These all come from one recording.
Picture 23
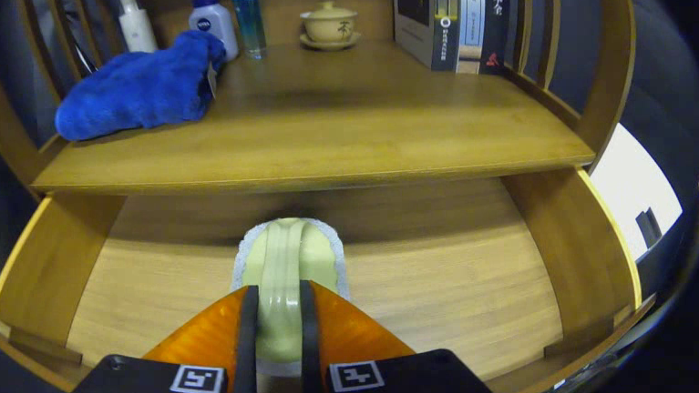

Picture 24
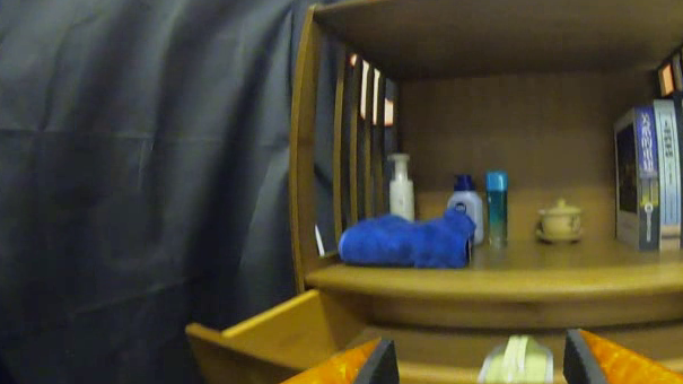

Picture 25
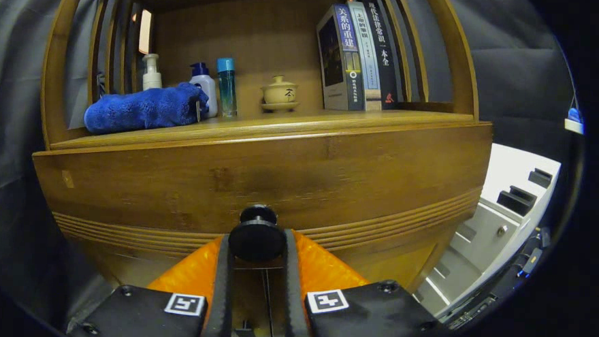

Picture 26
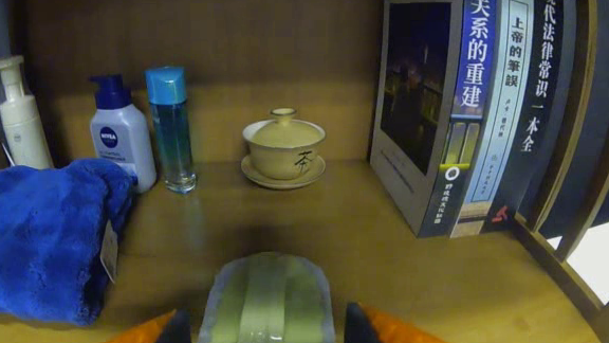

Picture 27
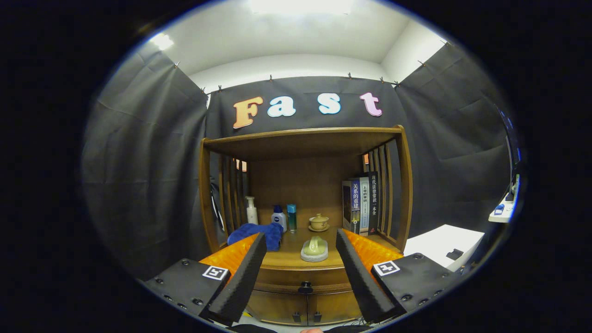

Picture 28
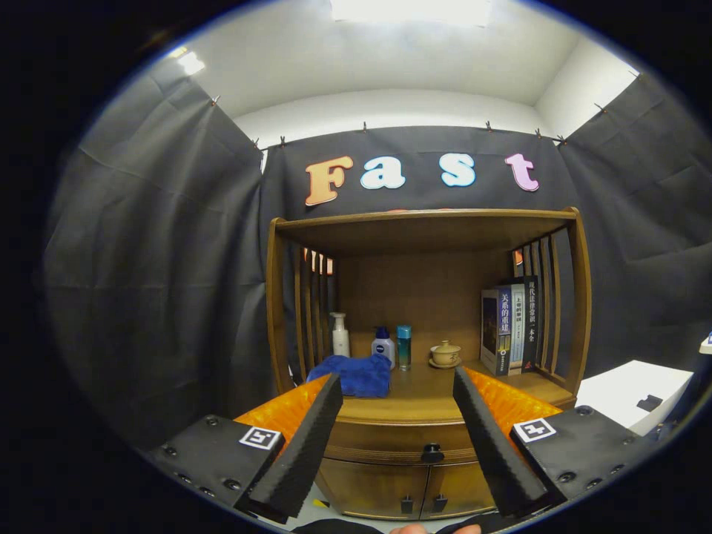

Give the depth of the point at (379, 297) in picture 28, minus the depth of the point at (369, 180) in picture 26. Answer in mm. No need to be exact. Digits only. 333
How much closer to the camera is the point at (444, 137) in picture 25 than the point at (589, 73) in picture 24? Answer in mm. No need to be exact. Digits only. 367
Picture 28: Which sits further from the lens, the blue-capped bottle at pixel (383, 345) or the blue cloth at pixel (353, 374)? blue-capped bottle
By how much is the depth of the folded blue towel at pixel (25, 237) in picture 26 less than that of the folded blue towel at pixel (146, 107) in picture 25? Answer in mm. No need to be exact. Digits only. 51
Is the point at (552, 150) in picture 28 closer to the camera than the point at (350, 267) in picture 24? nope
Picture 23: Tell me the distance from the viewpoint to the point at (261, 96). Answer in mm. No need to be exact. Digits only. 282
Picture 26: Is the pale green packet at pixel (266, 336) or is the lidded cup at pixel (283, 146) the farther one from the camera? lidded cup
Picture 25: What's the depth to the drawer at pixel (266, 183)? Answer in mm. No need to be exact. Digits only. 195
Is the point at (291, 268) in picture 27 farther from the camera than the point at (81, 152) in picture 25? yep
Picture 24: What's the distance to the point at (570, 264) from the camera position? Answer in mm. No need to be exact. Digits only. 394
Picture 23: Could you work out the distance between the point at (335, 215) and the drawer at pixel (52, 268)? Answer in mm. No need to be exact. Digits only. 312
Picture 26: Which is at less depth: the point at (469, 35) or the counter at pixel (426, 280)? point at (469, 35)
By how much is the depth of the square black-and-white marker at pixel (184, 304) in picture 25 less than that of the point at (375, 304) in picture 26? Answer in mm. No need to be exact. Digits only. 163
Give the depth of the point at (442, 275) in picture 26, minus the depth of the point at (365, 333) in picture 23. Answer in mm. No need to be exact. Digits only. 155
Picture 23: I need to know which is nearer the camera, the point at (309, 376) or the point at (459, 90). point at (309, 376)
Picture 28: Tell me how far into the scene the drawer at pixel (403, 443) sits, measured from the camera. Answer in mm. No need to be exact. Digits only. 315
